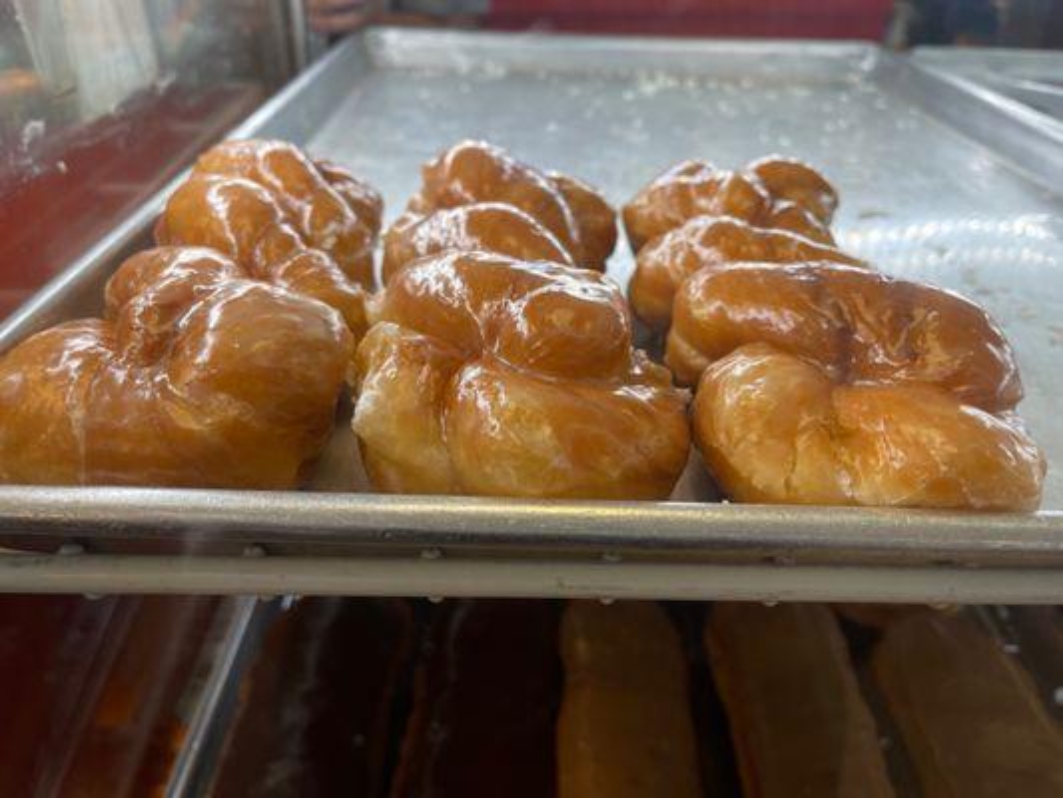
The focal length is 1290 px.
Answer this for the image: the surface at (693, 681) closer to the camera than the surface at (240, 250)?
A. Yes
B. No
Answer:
B
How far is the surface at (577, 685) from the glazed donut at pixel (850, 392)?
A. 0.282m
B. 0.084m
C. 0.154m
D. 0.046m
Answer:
C
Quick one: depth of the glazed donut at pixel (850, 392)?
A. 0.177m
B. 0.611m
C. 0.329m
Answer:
C
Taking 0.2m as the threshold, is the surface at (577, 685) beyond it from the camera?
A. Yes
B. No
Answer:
A
